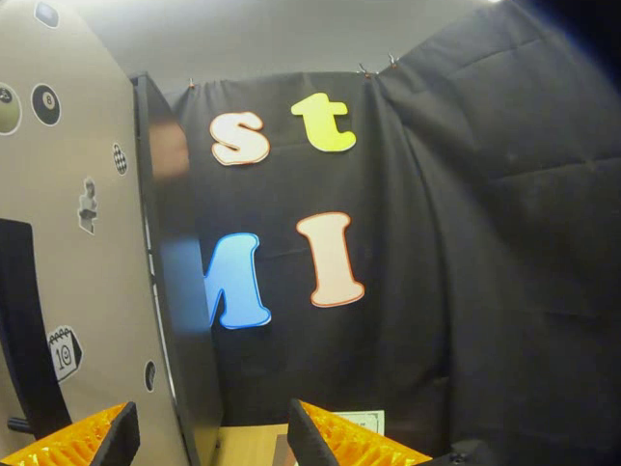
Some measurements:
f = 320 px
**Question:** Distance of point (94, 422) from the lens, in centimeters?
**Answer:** 8.0 centimeters

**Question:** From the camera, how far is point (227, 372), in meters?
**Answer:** 0.723 meters

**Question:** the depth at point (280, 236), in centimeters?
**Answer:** 83.8 centimeters

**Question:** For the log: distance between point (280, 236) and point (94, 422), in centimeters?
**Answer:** 76.1 centimeters

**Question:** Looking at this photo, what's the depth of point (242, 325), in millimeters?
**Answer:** 762 millimeters

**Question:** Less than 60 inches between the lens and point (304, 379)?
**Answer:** yes

